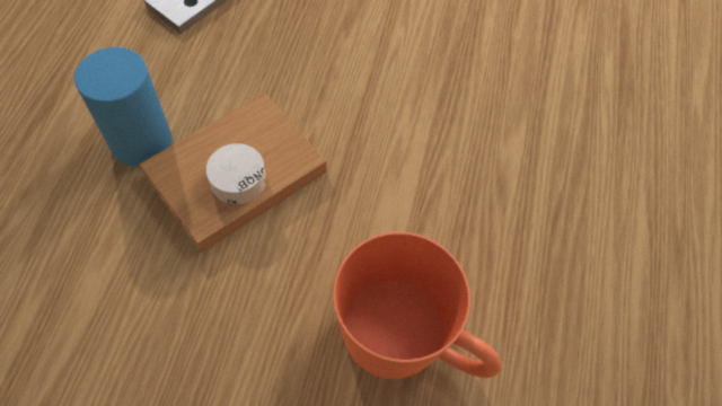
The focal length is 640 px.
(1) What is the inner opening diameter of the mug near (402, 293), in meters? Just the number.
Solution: 0.081
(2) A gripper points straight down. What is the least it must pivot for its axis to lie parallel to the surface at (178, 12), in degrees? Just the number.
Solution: 90
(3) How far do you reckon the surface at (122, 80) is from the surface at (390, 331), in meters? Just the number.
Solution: 0.253
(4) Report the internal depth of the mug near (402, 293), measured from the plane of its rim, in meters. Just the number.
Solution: 0.064
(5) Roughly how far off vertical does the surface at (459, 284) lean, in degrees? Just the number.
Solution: 5
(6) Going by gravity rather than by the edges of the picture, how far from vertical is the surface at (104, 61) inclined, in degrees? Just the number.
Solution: 90
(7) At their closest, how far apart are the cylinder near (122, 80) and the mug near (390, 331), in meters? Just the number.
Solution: 0.186
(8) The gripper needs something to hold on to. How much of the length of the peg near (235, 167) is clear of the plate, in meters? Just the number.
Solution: 0.018
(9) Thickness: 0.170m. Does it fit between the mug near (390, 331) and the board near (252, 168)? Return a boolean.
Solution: false
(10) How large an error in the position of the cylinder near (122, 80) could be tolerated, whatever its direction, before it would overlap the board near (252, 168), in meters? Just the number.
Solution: 0.005
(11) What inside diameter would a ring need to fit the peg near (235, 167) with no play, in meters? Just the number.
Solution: 0.042
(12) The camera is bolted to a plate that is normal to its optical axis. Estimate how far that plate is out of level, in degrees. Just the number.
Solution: 29
